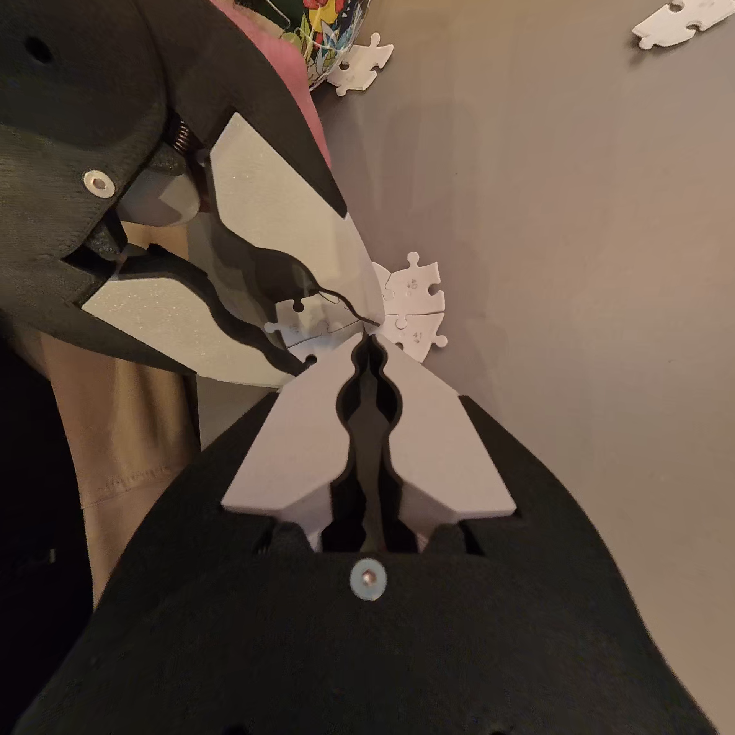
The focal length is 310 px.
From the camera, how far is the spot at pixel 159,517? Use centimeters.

Around 6.2 cm

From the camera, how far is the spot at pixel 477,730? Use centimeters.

Around 3.6 cm

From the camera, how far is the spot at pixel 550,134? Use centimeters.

Around 14.9 cm

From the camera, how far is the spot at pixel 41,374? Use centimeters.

Around 20.2 cm

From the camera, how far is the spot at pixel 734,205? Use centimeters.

Around 12.5 cm

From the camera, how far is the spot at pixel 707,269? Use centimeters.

Around 12.5 cm

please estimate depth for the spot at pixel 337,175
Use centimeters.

Around 17.6 cm

